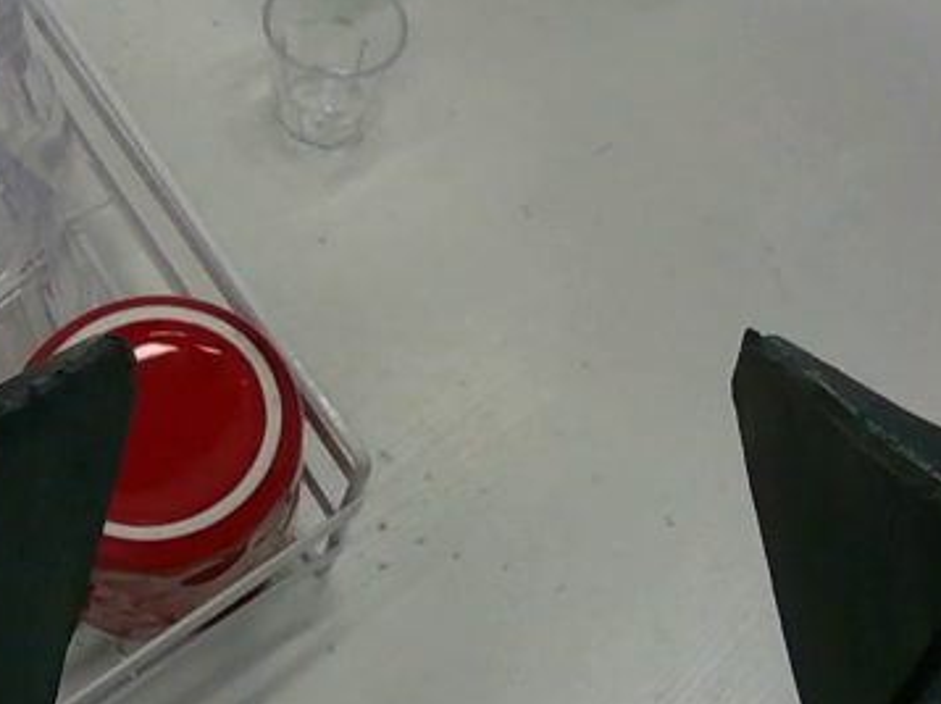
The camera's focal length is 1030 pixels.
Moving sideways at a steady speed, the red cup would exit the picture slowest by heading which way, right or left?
Right
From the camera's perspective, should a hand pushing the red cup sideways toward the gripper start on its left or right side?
Left
